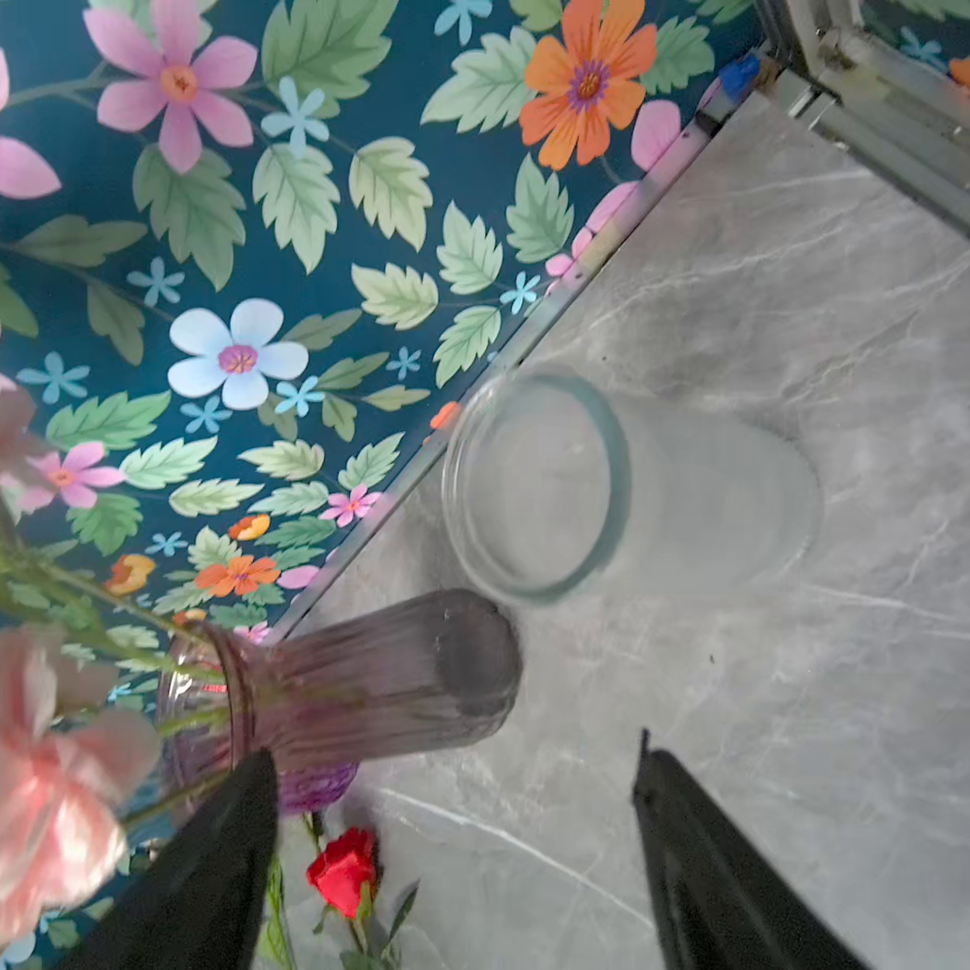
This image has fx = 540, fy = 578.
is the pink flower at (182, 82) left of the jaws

Yes.

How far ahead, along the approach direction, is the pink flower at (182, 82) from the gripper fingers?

23.0 cm.

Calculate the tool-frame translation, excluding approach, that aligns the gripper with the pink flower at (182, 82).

Left: 11.8 cm and up: 12.3 cm.

